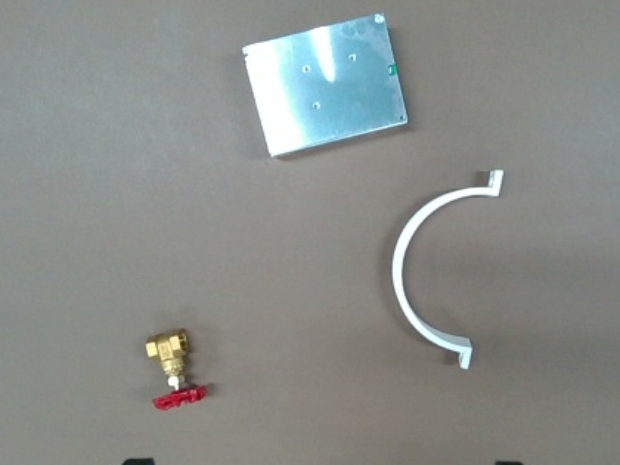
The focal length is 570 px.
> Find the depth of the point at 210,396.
59.7 cm.
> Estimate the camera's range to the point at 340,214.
57.4 cm.
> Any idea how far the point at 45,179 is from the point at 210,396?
26.9 cm.
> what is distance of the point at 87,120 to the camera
57.6 cm.
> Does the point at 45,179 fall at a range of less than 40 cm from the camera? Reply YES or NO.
NO.
